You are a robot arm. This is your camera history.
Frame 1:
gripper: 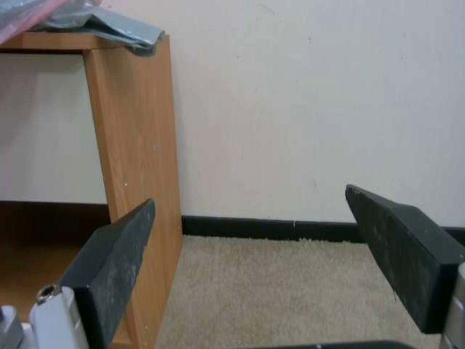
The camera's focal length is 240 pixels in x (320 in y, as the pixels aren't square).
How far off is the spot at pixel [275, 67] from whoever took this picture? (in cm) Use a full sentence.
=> The spot at pixel [275, 67] lies at roughly 63.3cm from the camera.
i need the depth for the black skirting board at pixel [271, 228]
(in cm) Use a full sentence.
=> The black skirting board at pixel [271, 228] is at a depth of 79.6cm.
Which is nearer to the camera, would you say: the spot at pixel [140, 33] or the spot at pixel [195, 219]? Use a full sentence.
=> Between the spot at pixel [140, 33] and the spot at pixel [195, 219], the one more in the foreground is the spot at pixel [140, 33].
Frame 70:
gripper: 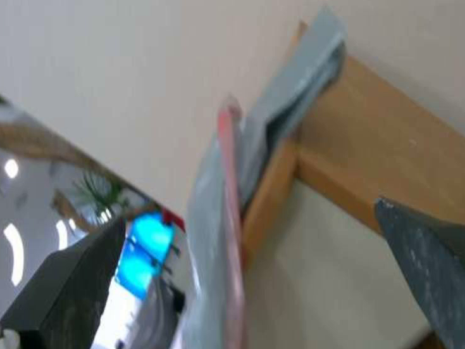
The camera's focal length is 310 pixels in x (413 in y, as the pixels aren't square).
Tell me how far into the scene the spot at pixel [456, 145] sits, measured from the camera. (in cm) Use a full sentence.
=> From where the picture was taken, the spot at pixel [456, 145] is about 47.5cm away.
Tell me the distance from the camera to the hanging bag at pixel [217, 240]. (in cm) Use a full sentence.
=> The hanging bag at pixel [217, 240] has a depth from the camera of 24.7cm.
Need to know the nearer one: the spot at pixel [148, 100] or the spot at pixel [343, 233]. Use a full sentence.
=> The spot at pixel [148, 100] and the spot at pixel [343, 233] differ in depth, and the closer of them is the spot at pixel [343, 233].
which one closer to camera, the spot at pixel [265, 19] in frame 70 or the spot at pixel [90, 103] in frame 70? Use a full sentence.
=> Depth-wise, of the spot at pixel [265, 19] in frame 70 and the spot at pixel [90, 103] in frame 70, the nearer is the spot at pixel [265, 19] in frame 70.
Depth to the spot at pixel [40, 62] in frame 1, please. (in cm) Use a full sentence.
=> The camera is separated from the spot at pixel [40, 62] in frame 1 by 27.7cm.
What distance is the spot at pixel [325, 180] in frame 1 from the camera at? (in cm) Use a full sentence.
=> The camera sees the spot at pixel [325, 180] in frame 1 at a depth of 74.7cm.
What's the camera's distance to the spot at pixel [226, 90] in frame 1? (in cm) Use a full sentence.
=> Along the camera's viewing axis, the spot at pixel [226, 90] in frame 1 is 65.3cm out.
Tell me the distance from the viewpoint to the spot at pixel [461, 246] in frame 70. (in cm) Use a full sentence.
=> As far as I can tell, the spot at pixel [461, 246] in frame 70 is 8.8cm from the camera.
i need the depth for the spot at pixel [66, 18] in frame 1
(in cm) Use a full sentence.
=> The camera is separated from the spot at pixel [66, 18] in frame 1 by 27.3cm.
